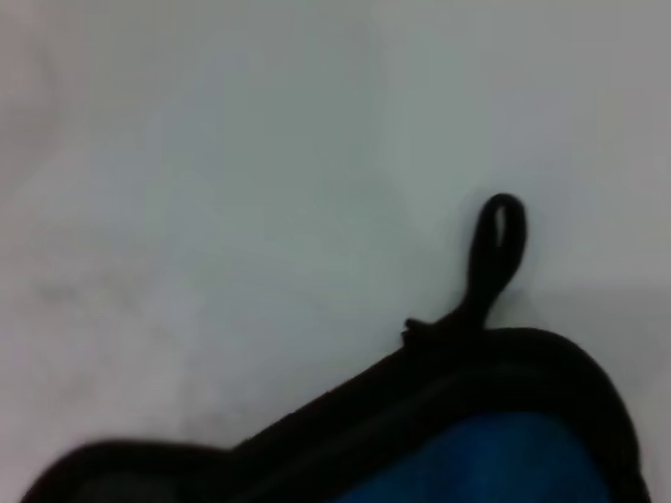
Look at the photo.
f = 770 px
**Question:** I need the actual distance from the surface at (19, 79) to the surface at (3, 70), not the on-screen one. No need to be exact.
**Answer:** 5 millimeters.

**Question:** Can you measure the surface at (58, 60) to the surface at (99, 71)? No need to be exact.
**Answer:** 11 millimeters.

**Question:** Does the surface at (58, 60) lie beyond 100 millimeters of the camera?
A: Yes
B: No
**Answer:** A

**Question:** How far does the camera sit from the surface at (99, 71)?
A: 61 millimeters
B: 216 millimeters
C: 115 millimeters
D: 408 millimeters
**Answer:** B

**Question:** Camera distance of the surface at (19, 79)?
A: 132 millimeters
B: 341 millimeters
C: 212 millimeters
D: 548 millimeters
**Answer:** C

**Question:** Taking 400 millimeters as the threshold, is the surface at (3, 70) beyond it from the camera?
A: Yes
B: No
**Answer:** B

